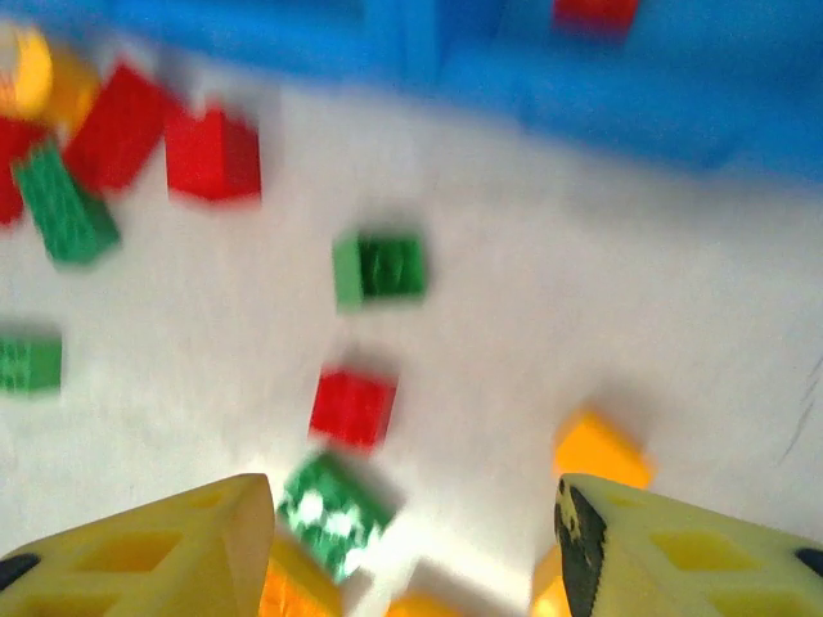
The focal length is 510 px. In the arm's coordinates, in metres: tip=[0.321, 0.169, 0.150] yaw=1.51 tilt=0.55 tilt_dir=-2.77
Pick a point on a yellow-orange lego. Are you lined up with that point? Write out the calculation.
Yellow-orange lego: at (593, 449)
Going straight down, the gripper lands at: (490, 399)
Offset right in the image ≈ 0.040 m
Offset up in the image ≈ -0.014 m
Image right, in the arm's axes = (cos(yaw), sin(yaw)) = (cos(1.51), sin(1.51)) = (0.061, 0.998)
Image up, in the arm's axes = (-sin(yaw), cos(yaw)) = (-0.998, 0.061)
Move = offset right * image right + offset up * image up = 0.040 * (0.061, 0.998) + (-0.014) * (-0.998, 0.061) = (0.016, 0.039) m
New position = tip + move = (0.321, 0.169) + (0.016, 0.039) = (0.337, 0.208) m
Distance to move = sqrt(0.016^2 + 0.039^2) = 0.042 m
Lined up (within 0.02 m)? 0.042 >= 0.02, so no
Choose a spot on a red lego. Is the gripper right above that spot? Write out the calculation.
Red lego: at (352, 401)
Going straight down, the gripper lands at: (490, 399)
Offset right in the image ≈ -0.060 m
Offset up in the image ≈ -0.001 m
Image right, in the arm's axes = (cos(yaw), sin(yaw)) = (cos(1.51), sin(1.51)) = (0.061, 0.998)
Image up, in the arm's axes = (-sin(yaw), cos(yaw)) = (-0.998, 0.061)
Move = offset right * image right + offset up * image up = -0.060 * (0.061, 0.998) + (-0.001) * (-0.998, 0.061) = (-0.003, -0.060) m
New position = tip + move = (0.321, 0.169) + (-0.003, -0.060) = (0.318, 0.109) m
Distance to move = sqrt((-0.003)^2 + (-0.060)^2) = 0.060 m
Lined up (within 0.02 m)? 0.060 >= 0.02, so no
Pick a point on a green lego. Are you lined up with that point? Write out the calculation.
Green lego: at (332, 514)
Going straight down, the gripper lands at: (490, 399)
Offset right in the image ≈ -0.072 m
Offset up in the image ≈ -0.052 m
Image right, in the arm's axes = (cos(yaw), sin(yaw)) = (cos(1.51), sin(1.51)) = (0.061, 0.998)
Image up, in the arm's axes = (-sin(yaw), cos(yaw)) = (-0.998, 0.061)
Move = offset right * image right + offset up * image up = -0.072 * (0.061, 0.998) + (-0.052) * (-0.998, 0.061) = (0.048, -0.075) m
New position = tip + move = (0.321, 0.169) + (0.048, -0.075) = (0.369, 0.094) m
Distance to move = sqrt(0.048^2 + (-0.075)^2) = 0.089 m
Lined up (within 0.02 m)? 0.089 >= 0.02, so no
